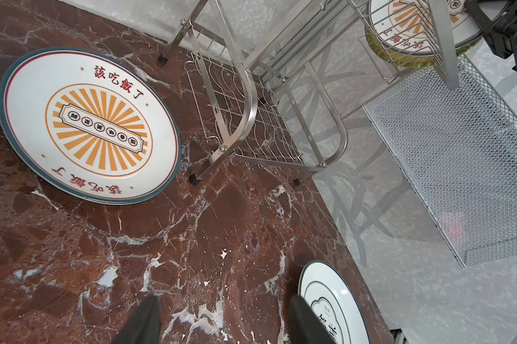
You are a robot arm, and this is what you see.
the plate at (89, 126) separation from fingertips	28.6 cm
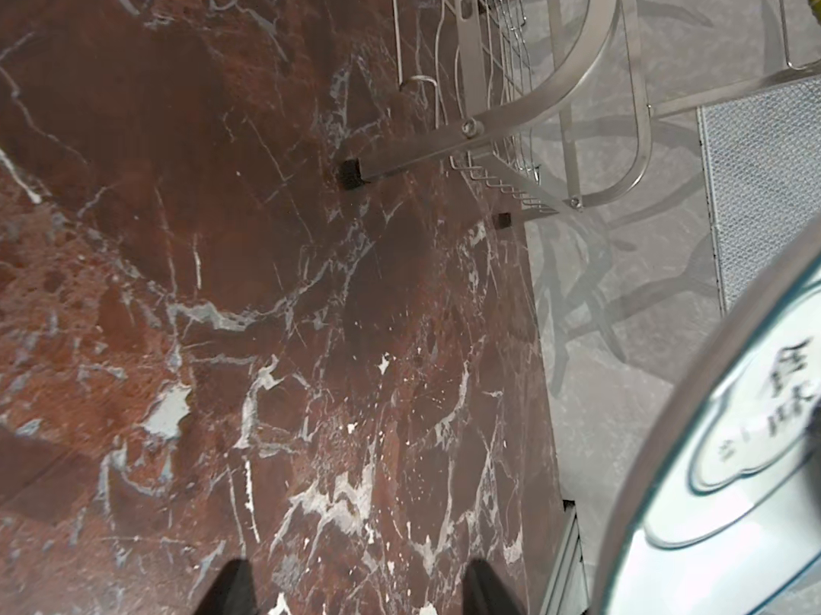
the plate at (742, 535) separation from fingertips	19.0 cm
